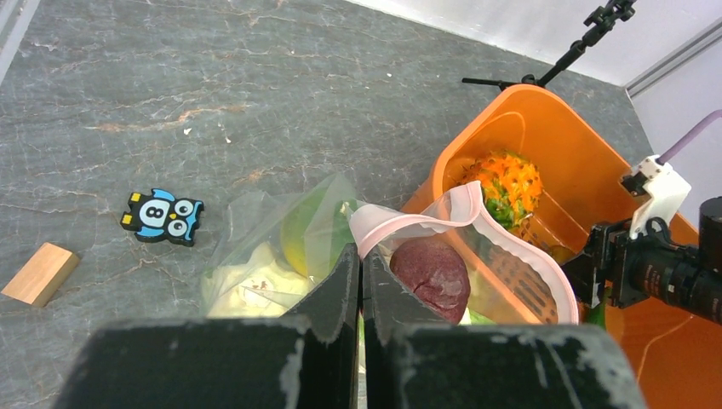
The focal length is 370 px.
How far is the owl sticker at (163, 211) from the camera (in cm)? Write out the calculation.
True span: about 5.3 cm
Edge pixels: (154, 242), (169, 192)
Apparent span = sqrt((169 - 154)^2 + (242 - 192)^2) = 52 px
Depth = focal length * true span / apparent span = 370 * 5.3 / 52 = 37.7 cm
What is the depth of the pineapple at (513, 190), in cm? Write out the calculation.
True span: about 8.7 cm
Edge pixels: (482, 159), (533, 210)
Apparent span = sqrt((533 - 482)^2 + (210 - 159)^2) = 72 px
Depth = focal length * true span / apparent span = 370 * 8.7 / 72 = 44.7 cm
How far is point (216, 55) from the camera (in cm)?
49.6
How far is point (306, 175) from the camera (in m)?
0.471
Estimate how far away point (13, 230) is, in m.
0.339
